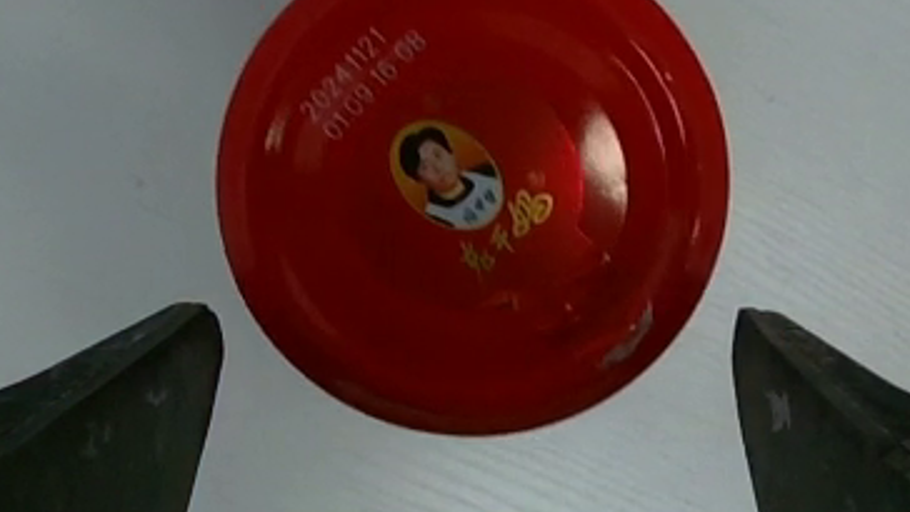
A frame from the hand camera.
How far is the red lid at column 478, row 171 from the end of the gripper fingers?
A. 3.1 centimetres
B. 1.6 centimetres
A

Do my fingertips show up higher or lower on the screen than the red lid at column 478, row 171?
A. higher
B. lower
B

